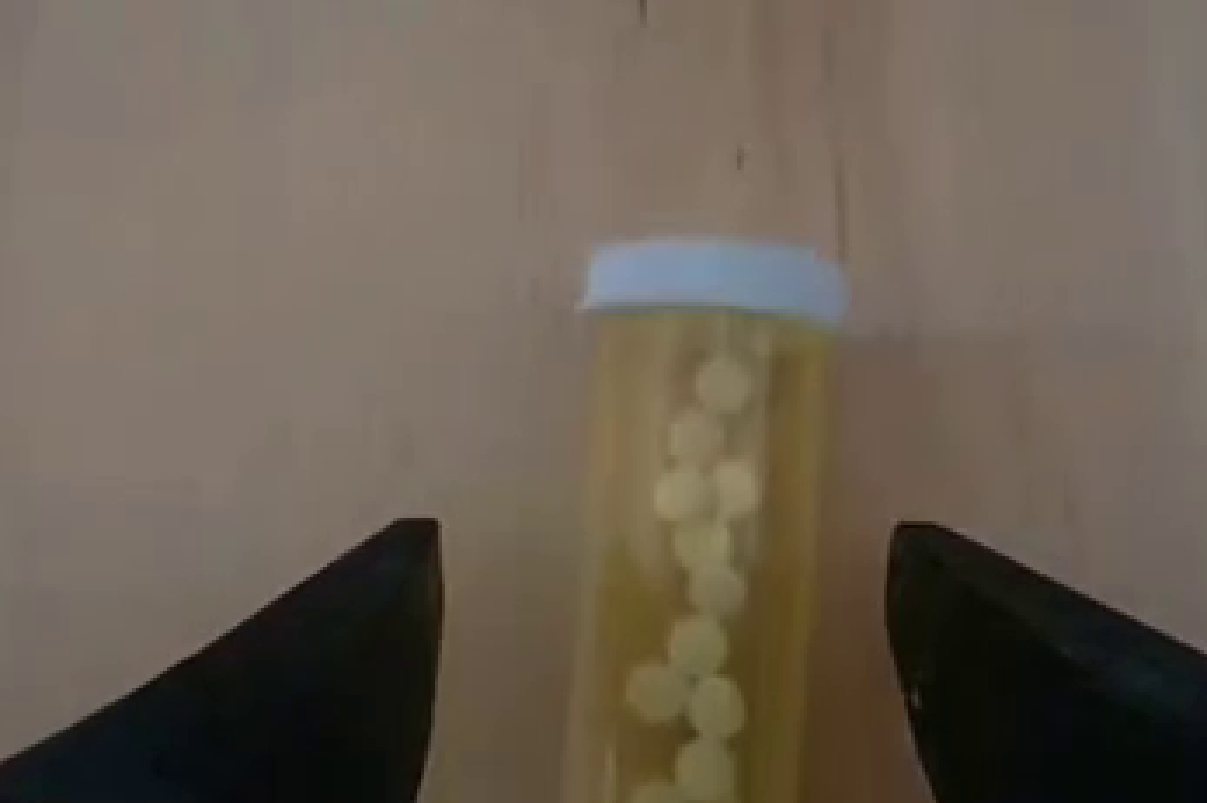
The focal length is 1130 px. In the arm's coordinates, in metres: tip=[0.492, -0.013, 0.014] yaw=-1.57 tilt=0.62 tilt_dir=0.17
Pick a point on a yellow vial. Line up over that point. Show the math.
Yellow vial: pixel (697, 620)
Where the gripper would land: (684, 590)
Gap right in the image ≈ 0.001 m
Gap up in the image ≈ -0.003 m
Image right, in the arm's axes = (cos(yaw), sin(yaw)) = (cos(-1.57), sin(-1.57)) = (0.001, -1.000)
Image up, in the arm's axes = (-sin(yaw), cos(yaw)) = (1.000, 0.001)
Move = gap right × image right + gap up × image up = 0.001 × (0.001, -1.000) + (-0.003) × (1.000, 0.001) = (-0.003, -0.001) m
Target = tip + move = (0.492, -0.013) + (-0.003, -0.001) = (0.489, -0.014) m
Length of the move = √((-0.003)² + (-0.001)²) = 0.003 m
Lined up to begin with (within 0.02 m)? 0.003 < 0.02, so yes
